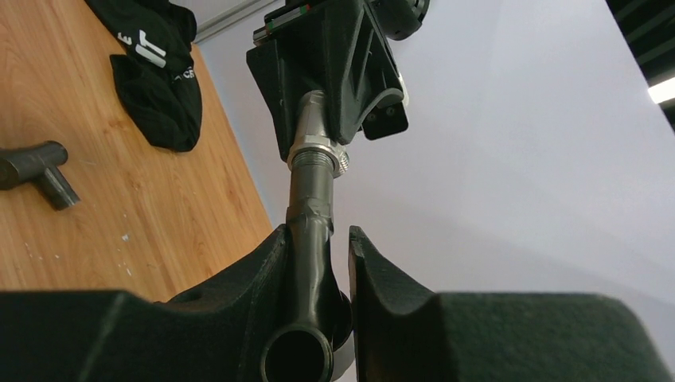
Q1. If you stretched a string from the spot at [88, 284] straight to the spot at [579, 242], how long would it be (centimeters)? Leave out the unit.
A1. 91.7

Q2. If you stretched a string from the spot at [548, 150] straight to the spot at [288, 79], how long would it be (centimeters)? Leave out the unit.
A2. 79.7

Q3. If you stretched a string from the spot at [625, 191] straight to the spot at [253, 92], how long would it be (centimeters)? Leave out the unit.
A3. 91.4

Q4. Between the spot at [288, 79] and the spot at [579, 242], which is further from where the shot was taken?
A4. spot at [579, 242]

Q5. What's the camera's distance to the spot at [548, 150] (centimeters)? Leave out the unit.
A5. 79.3

